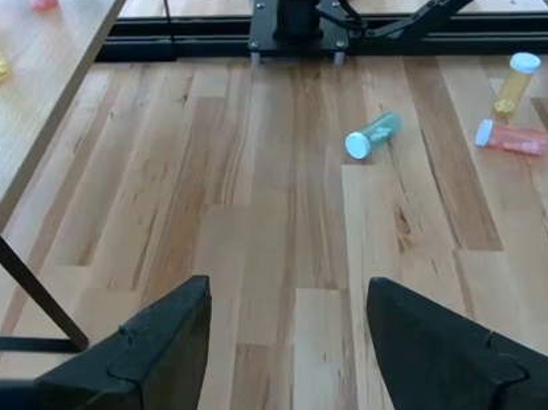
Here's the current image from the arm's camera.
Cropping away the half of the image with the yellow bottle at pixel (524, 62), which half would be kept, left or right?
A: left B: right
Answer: A
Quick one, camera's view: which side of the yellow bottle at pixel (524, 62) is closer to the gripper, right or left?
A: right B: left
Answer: B
